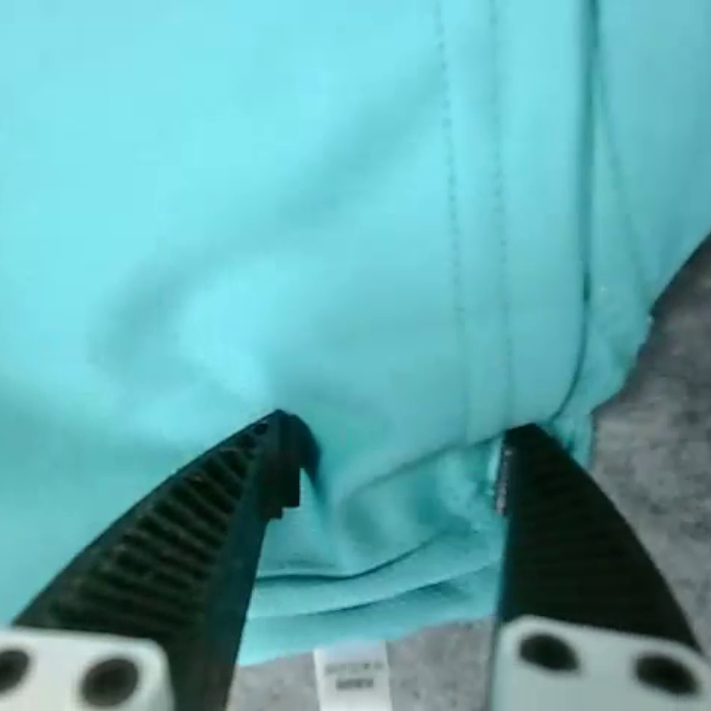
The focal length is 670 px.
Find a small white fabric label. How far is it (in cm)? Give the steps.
Position in the image: (351, 673)
Edge pixels: (317, 682), (388, 676)
Span in pixels = √((388 − 317)² + (682 − 676)²) = 71 px
Real span ≈ 1.6 cm
Distance = focal length × real span / span in pixels = 670 × 1.6 / 71 = 15.1 cm
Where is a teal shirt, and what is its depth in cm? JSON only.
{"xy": [400, 222], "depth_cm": 11.1}
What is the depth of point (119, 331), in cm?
12.6
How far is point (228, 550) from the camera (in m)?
0.096
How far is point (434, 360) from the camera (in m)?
0.118
